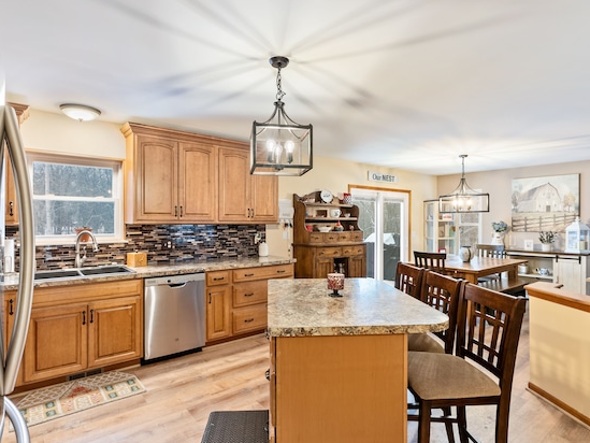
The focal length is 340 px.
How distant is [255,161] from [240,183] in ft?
6.84

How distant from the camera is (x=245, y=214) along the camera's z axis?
414cm

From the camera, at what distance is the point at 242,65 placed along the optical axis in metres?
2.27

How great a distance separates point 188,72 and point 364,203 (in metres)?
4.21

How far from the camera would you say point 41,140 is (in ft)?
10.2

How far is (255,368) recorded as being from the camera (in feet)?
10.2

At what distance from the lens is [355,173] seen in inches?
225

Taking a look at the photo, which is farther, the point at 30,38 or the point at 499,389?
the point at 30,38

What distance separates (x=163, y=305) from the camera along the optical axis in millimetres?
3208

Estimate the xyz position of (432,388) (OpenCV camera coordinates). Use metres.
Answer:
(0.63, 0.76, 1.54)

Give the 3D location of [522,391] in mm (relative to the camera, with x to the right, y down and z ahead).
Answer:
(1806, 1352, 2703)

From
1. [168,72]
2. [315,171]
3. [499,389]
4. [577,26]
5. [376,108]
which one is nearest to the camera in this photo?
[499,389]

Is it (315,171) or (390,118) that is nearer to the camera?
(390,118)

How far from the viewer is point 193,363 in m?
3.22

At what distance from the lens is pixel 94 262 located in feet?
11.1

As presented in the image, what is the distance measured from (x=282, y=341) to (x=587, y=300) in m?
2.19

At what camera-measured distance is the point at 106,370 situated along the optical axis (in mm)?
3020

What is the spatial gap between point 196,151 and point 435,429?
3322 mm

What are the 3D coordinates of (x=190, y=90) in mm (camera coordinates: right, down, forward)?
(-832, -1040, 2676)

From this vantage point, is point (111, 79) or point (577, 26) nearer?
point (577, 26)

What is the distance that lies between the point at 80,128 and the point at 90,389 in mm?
2418

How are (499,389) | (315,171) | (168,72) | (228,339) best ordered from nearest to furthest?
1. (499,389)
2. (168,72)
3. (228,339)
4. (315,171)

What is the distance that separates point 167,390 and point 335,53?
9.21ft
